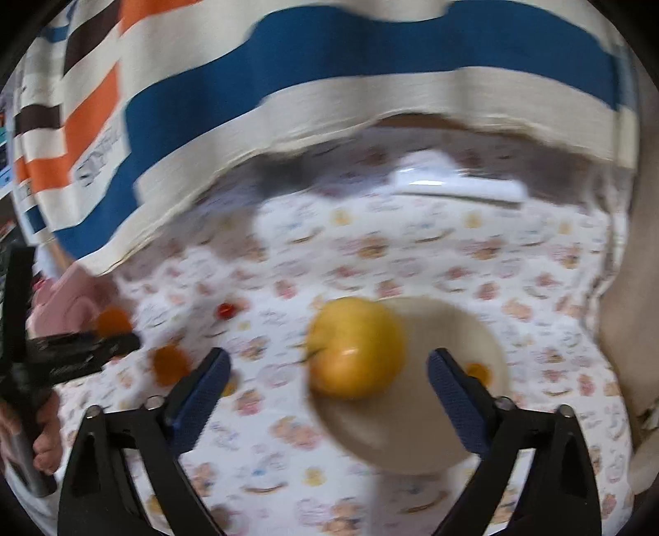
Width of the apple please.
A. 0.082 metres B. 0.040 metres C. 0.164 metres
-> A
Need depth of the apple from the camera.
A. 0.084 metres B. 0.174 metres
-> B
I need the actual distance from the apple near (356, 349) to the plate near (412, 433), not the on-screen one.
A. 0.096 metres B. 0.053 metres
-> A
